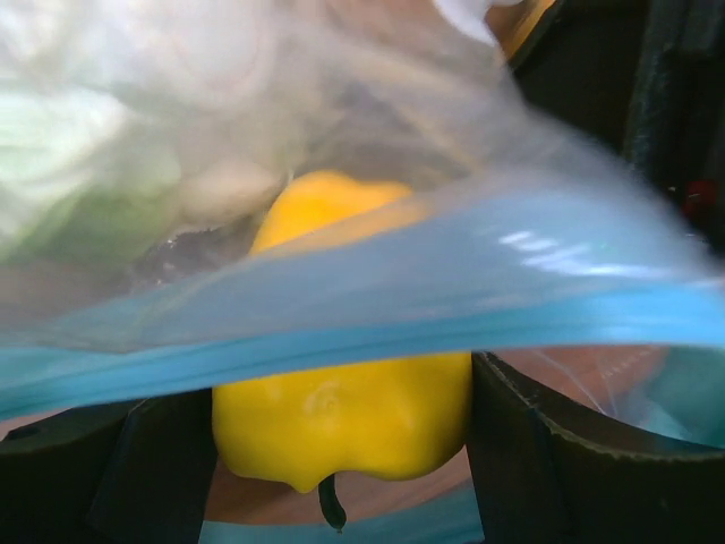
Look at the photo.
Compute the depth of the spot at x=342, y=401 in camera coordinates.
97 mm
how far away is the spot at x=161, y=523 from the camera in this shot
92 mm
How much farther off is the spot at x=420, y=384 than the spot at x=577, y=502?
37 mm
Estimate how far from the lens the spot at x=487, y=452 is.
109 mm
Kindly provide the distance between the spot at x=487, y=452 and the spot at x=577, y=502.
46 mm
